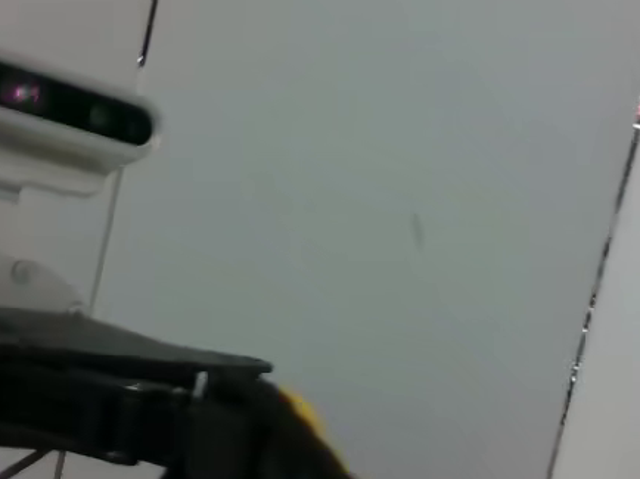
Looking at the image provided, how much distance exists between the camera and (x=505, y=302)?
736 millimetres

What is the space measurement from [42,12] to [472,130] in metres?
0.327

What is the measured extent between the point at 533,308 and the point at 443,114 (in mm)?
181

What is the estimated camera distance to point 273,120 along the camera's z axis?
678 millimetres

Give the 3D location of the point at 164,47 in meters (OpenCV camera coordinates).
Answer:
(-0.111, -0.137, 0.656)

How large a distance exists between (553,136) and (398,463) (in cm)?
29.8

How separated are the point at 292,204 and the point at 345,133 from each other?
0.223ft

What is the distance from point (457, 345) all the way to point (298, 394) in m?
0.138

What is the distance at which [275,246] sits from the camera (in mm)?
690

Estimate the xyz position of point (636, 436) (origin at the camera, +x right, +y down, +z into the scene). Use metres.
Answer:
(0.242, 0.152, 0.672)

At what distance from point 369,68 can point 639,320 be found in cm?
28.9

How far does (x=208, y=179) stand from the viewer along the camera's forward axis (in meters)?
0.673

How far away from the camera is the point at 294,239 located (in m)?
0.692

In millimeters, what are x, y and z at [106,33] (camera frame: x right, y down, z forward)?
(-149, -144, 646)

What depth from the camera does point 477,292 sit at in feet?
2.394

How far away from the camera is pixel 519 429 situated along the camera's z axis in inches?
29.69

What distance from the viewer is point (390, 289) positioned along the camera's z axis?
71.4cm

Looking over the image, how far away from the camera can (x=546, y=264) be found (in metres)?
0.738
